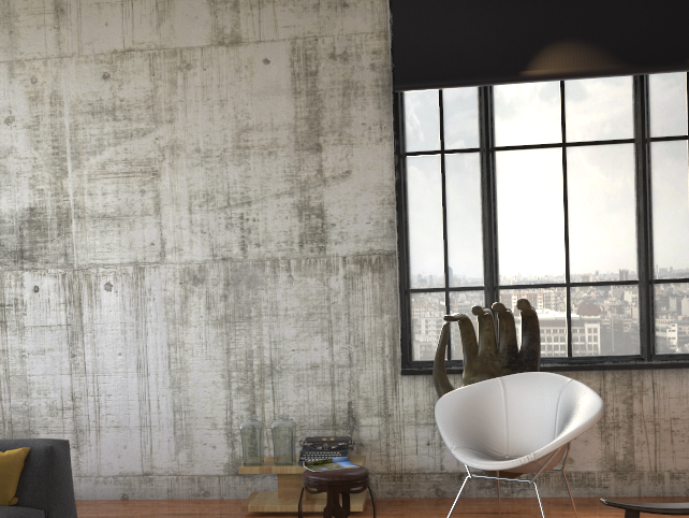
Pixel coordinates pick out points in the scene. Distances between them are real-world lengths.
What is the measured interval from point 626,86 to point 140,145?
368cm

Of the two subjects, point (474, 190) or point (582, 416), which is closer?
point (582, 416)

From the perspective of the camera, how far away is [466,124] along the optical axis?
732 cm

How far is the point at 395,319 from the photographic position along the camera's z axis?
7217 mm

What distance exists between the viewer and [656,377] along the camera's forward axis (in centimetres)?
704

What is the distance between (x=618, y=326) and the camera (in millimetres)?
7179

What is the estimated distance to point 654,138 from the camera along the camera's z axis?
23.6 ft

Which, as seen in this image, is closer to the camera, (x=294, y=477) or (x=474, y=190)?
(x=294, y=477)

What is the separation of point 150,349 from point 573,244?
332cm

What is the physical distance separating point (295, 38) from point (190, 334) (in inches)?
94.6

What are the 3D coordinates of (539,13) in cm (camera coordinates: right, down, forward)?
(141, -178, 718)

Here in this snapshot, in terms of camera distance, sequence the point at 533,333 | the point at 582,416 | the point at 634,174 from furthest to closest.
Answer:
the point at 634,174 → the point at 533,333 → the point at 582,416

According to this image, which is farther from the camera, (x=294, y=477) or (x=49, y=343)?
(x=49, y=343)

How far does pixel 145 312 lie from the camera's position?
24.2 feet

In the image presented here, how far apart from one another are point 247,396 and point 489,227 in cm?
225

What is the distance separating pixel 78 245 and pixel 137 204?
1.90 ft

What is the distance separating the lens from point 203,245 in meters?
7.36

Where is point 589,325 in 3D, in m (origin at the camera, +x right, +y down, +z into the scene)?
(1.82, 0.50, 7.19)

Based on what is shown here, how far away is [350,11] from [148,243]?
234 cm

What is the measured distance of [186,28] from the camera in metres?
7.43

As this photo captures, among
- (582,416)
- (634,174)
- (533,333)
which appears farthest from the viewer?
(634,174)

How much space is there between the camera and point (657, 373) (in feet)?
23.1

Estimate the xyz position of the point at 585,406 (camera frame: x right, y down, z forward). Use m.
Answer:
(1.38, 0.85, 5.49)
